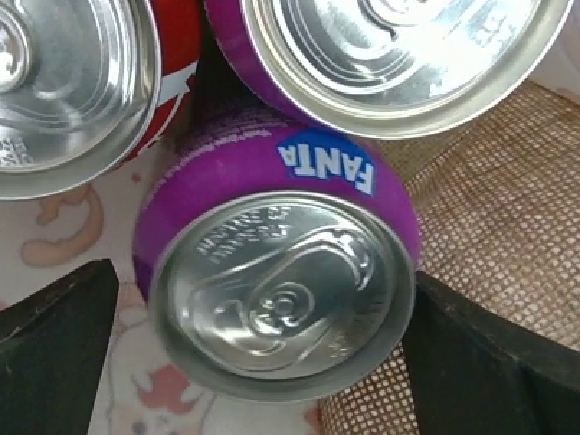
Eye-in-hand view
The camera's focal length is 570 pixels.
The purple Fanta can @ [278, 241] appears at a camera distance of 10.1 centimeters.
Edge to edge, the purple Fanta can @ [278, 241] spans 5.6 centimeters.
